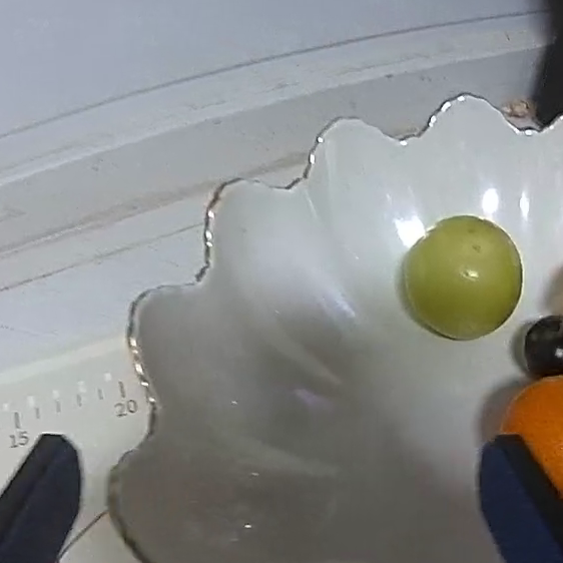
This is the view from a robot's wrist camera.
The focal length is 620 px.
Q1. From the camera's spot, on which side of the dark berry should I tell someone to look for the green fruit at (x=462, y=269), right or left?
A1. left

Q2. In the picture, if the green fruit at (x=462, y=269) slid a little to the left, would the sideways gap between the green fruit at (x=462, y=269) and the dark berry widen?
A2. yes

